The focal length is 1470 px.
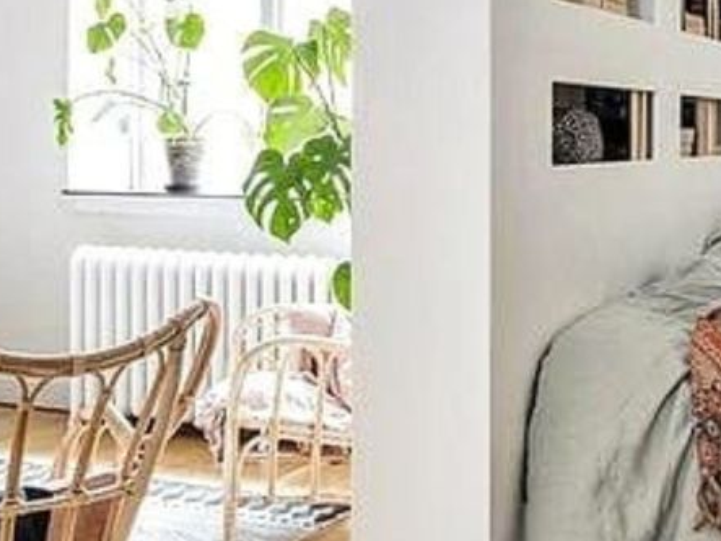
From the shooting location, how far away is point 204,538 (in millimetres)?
3914

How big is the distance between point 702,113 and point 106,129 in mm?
2724

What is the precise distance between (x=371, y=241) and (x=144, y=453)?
0.50 metres

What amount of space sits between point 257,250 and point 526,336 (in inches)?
117

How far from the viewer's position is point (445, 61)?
7.55ft

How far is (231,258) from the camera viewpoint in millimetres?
5183

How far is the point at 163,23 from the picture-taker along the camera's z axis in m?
5.73

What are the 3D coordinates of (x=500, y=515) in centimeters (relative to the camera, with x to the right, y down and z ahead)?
(22, 39, 234)

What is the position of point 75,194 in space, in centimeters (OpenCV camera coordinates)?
(-109, -29, 564)

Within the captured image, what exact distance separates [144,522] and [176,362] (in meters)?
1.89

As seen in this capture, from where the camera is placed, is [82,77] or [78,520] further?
[82,77]

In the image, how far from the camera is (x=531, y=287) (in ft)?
8.04

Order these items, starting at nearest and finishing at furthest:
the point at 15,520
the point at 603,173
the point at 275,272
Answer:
the point at 15,520 < the point at 603,173 < the point at 275,272

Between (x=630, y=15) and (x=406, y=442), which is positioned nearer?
(x=406, y=442)

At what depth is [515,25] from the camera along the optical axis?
2361 millimetres

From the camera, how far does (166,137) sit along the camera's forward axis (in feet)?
18.1

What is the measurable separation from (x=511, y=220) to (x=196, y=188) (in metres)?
3.27

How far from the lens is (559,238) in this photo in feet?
8.49

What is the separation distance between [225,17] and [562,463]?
3641 millimetres

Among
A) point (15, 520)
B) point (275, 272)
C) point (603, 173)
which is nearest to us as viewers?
point (15, 520)

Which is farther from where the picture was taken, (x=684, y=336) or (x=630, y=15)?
(x=630, y=15)

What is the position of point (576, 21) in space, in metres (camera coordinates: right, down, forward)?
(0.40, -0.45, 2.68)

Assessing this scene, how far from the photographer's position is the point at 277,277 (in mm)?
5066
